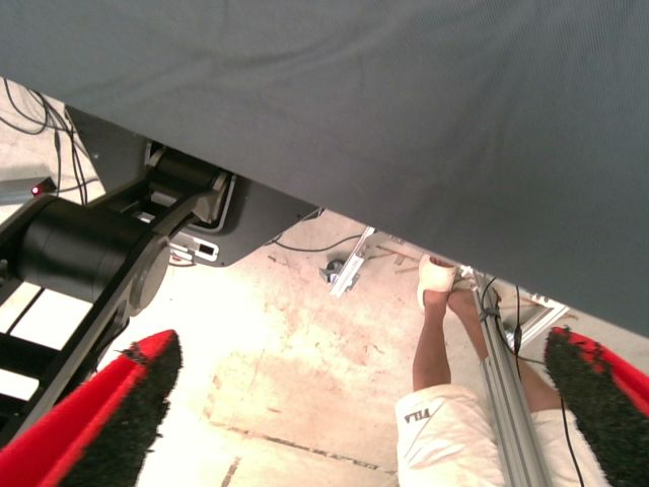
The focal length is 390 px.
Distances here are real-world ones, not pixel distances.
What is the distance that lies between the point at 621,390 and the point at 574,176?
0.616ft

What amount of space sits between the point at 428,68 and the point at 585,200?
0.417 ft

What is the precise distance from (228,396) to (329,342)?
0.530 meters

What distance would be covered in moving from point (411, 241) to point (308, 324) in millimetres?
1261

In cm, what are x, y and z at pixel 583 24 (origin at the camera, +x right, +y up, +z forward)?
(11.8, 9.9, 18.0)

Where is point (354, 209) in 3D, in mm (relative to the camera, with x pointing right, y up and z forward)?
(16, 19, 259)

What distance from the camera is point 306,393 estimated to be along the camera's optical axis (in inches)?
66.08

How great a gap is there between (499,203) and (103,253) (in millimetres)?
333

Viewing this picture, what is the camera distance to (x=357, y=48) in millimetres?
196

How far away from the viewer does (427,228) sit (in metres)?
0.257

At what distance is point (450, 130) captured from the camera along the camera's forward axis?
21.6 cm

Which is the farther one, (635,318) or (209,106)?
(635,318)

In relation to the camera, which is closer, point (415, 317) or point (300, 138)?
point (300, 138)

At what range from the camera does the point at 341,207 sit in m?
0.259

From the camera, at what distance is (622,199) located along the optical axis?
0.231m

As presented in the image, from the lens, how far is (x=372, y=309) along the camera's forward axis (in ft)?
4.774

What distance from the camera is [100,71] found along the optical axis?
8.60 inches

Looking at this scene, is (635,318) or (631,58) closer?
(631,58)

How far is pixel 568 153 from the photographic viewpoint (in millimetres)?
218

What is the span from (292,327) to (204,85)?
1.342 metres

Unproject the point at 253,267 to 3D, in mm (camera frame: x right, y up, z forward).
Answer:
(-266, -102, 1334)

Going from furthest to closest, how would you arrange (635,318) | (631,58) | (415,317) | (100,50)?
(415,317), (635,318), (100,50), (631,58)

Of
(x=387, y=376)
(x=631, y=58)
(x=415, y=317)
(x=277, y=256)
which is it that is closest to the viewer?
(x=631, y=58)
